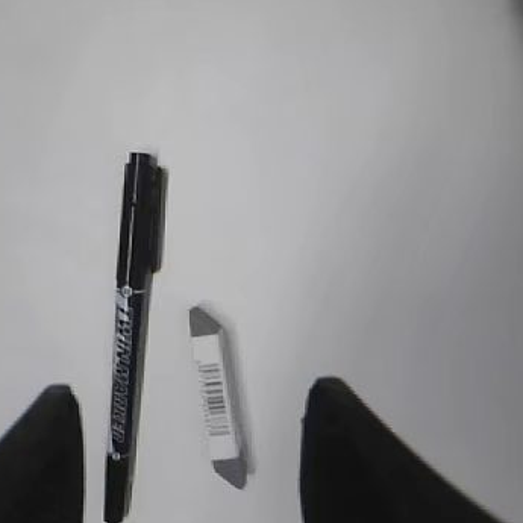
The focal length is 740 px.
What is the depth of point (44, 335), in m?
0.279
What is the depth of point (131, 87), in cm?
26.1
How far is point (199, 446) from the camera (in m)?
0.276
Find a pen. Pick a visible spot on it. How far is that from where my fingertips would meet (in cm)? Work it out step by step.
Where the fingertips would meet: at (194, 438), depth ≈ 12.1 cm
Pen: at (131, 335), depth ≈ 26.5 cm
Forward = object depth − fingertip depth = 26.5 − 12.1 = 14.4 cm
Right of the fingertips ≈ -2.4 cm
Down from the fingertips ≈ -0.6 cm
Total distance = √(forward² + right² + down²) = √(14.4² + (-2.4)² + (-0.6)²) = 14.6 cm
